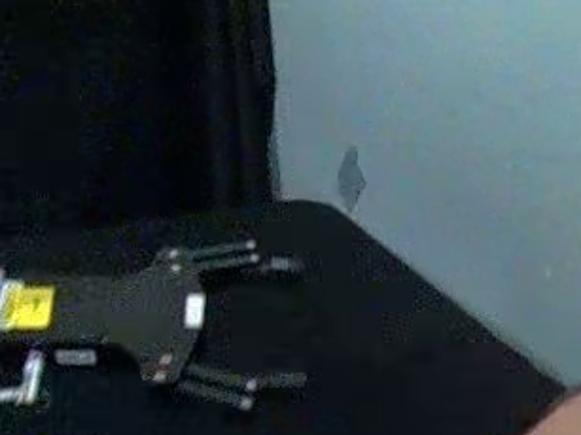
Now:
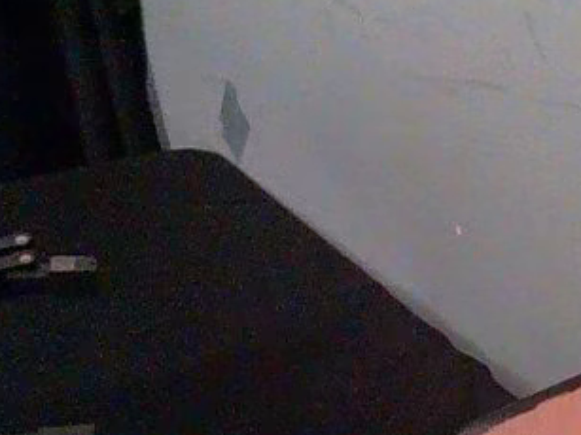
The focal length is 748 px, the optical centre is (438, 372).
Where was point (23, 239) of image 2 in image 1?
[251, 245]
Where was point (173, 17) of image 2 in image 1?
[305, 92]
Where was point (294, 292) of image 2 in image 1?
[402, 318]
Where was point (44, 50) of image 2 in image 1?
[192, 112]
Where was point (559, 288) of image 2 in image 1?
out of view
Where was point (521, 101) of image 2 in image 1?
out of view
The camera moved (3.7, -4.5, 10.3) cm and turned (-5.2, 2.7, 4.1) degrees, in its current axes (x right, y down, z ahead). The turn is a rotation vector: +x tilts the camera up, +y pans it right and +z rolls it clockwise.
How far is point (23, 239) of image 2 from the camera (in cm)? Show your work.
Same point in image 1: (251, 245)
Lens distortion: small
Without the rotation = (251, 245) rotated by (5.2, -2.7, -4.1) degrees = (198, 187)
Parallax in x = 198 - 23 = 175 px
Pixels from centre = 198 - 438 = -240 px
Depth = (focal length * move right - pixels from centre * move ahead) / parallax = (748 * 3.7 - (-240) * 10.3) / 175 = (2767.6 - (-2472)) / 175 = 5239.6 / 175 = 29.9 cm
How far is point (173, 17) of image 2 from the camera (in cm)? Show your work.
Same point in image 1: (305, 92)
Lens distortion: small
Without the rotation = (305, 92) rotated by (5.2, -2.7, -4.1) degrees = (239, 20)
Parallax in x = 239 - 173 = 66 px
Pixels from centre = 239 - 438 = -199 px
Depth = (focal length * move right - pixels from centre * move ahead) / parallax = (748 * 3.7 - (-199) * 10.3) / 66 = (2767.6 - (-2049.7)) / 66 = 4817.3 / 66 = 73.0 cm
